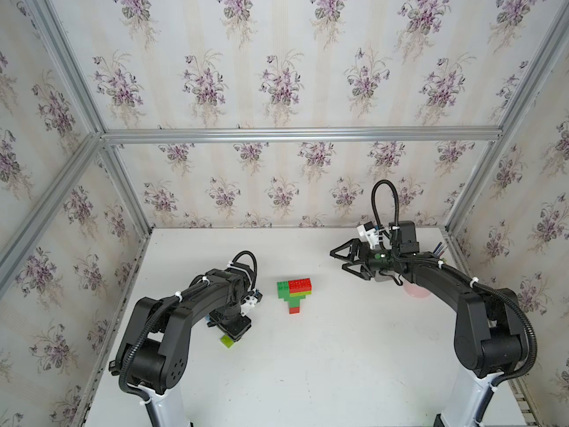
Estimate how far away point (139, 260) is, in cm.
118.1
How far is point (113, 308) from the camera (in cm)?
105.2
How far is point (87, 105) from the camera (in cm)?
86.4
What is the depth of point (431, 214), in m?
1.241
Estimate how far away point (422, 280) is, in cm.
68.6
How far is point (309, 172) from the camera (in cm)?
109.8
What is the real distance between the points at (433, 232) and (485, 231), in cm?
18.8
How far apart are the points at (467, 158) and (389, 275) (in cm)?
55.4
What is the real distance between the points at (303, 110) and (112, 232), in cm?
71.7
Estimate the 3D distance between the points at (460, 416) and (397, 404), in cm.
24.8
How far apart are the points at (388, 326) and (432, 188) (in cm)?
53.4
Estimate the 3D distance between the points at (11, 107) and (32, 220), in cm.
23.2
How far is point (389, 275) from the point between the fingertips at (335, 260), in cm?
16.3
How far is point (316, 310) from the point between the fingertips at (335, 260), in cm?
17.8
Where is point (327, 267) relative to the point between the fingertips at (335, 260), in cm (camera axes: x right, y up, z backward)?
-0.3, -2.4, -18.7
